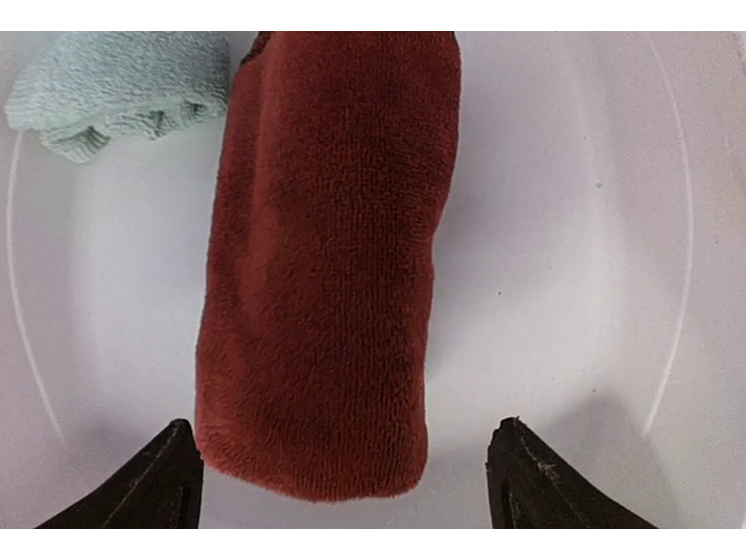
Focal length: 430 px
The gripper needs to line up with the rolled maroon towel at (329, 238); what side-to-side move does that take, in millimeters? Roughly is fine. Best guess: 4 mm to the left.
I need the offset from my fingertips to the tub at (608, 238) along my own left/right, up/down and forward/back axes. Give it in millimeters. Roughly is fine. 106 mm to the right, 17 mm up and 74 mm forward from the fingertips.
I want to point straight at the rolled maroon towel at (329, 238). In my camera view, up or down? It's up.
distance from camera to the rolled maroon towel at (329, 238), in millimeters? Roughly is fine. Roughly 102 mm from the viewpoint.
